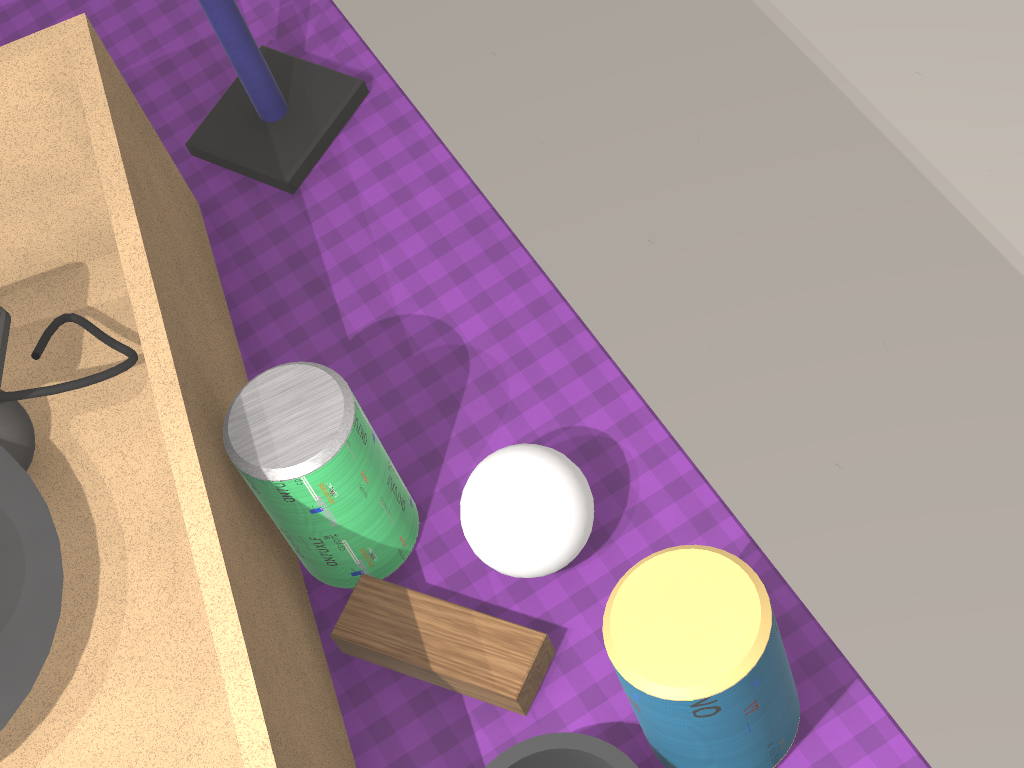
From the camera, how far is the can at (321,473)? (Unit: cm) 97.8 cm
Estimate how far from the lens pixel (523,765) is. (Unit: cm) 95.4 cm
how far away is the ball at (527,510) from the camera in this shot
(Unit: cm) 100.1 cm
